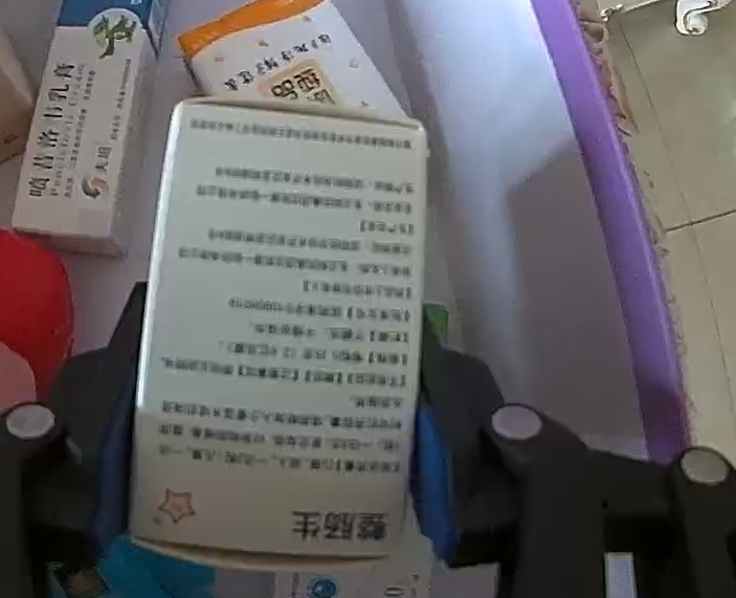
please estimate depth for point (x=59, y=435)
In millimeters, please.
76 millimeters
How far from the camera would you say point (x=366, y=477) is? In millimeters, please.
89 millimeters
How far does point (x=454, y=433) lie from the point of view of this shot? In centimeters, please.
8.7 centimeters
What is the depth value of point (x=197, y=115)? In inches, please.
3.5 inches
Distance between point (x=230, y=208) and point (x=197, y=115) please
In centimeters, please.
1.5 centimeters
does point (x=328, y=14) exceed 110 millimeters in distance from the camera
yes
